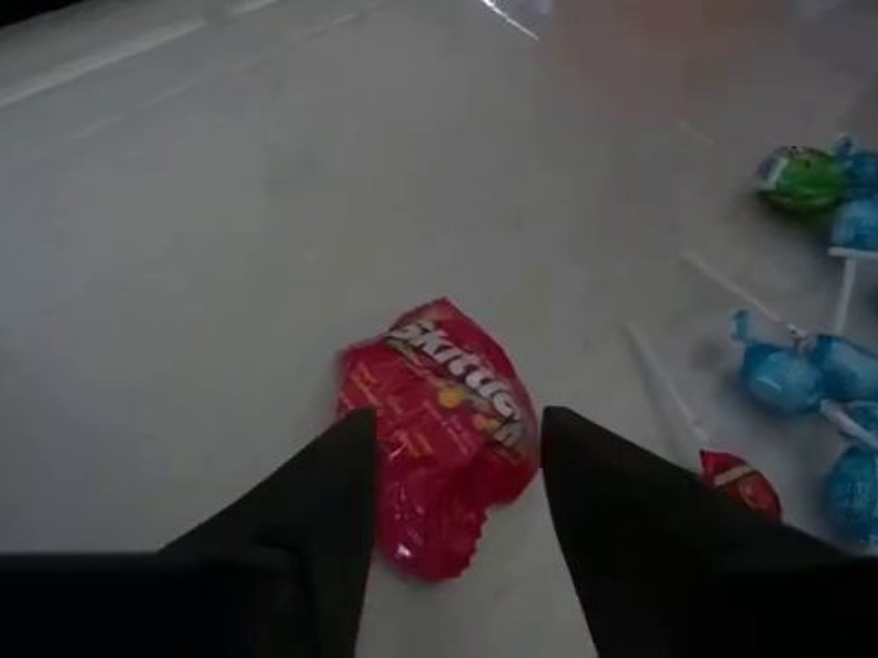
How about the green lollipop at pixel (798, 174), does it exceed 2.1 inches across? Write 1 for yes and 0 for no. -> 0
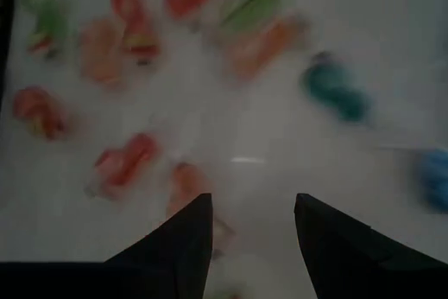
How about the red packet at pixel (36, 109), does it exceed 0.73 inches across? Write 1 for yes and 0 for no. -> 1
